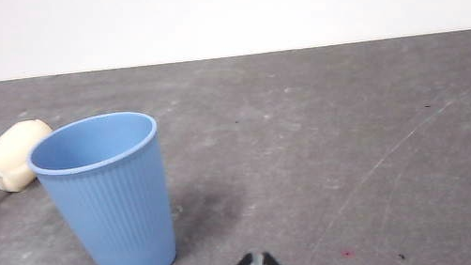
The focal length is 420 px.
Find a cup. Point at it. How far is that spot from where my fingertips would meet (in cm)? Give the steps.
Where the fingertips would meet: pixel (257, 263), depth ≈ 13.4 cm
Cup: pixel (97, 164), depth ≈ 23.4 cm
Forward = object depth - fingertip depth = 23.4 - 13.4 = 10.0 cm
Right of the fingertips ≈ -8.9 cm
Down from the fingertips ≈ -3.5 cm
Total distance = √(forward² + right² + down²) = √(10.0² + (-8.9)² + (-3.5)²) = 13.8 cm
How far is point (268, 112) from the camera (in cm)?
53.1
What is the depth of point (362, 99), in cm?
51.9
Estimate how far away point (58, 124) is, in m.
0.599
